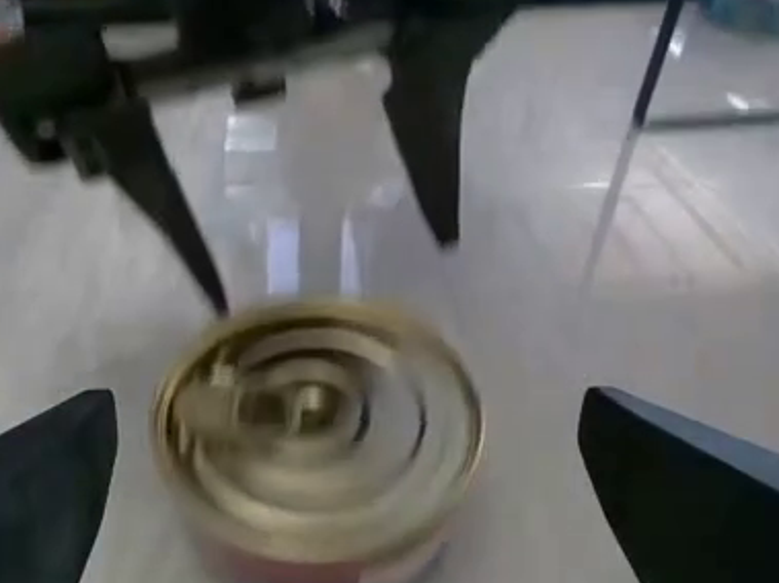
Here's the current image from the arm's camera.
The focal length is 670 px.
am I lined up on the can @ (319, 409) to within 1 centimetre
True or false?
=> false
How far forward is the can @ (319, 409), measured from the fingertips along where the gripper points?
=> 5.3 centimetres
